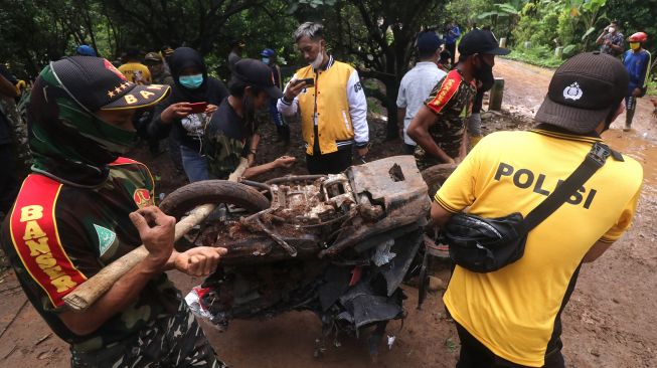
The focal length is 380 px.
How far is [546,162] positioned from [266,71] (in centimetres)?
232

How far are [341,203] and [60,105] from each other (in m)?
1.61

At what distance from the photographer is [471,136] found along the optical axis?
5305mm

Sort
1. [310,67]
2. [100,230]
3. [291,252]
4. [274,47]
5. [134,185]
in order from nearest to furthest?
[100,230], [134,185], [291,252], [310,67], [274,47]

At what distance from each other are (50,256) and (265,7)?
6.98 m

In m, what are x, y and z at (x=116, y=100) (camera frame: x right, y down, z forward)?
(-0.90, -0.36, 1.60)

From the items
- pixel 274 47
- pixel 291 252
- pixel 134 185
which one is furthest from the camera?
pixel 274 47

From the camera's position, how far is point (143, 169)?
6.94 feet

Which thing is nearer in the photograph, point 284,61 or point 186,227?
point 186,227

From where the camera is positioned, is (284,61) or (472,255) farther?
(284,61)

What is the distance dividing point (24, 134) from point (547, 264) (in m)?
5.83

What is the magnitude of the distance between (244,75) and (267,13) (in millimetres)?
5164

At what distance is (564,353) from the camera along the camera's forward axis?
3.19m

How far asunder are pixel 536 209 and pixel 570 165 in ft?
0.77

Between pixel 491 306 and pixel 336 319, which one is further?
pixel 336 319

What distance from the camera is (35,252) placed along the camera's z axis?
142 cm

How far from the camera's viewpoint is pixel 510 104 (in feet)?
34.3

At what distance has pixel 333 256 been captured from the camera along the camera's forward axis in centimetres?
267

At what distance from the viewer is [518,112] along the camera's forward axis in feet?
31.6

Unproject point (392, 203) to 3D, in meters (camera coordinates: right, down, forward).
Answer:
(0.44, 0.13, 2.58)

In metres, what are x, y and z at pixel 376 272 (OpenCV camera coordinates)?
(0.35, 0.65, 2.77)

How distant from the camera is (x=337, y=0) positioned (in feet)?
16.9

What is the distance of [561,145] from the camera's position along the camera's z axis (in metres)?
1.66
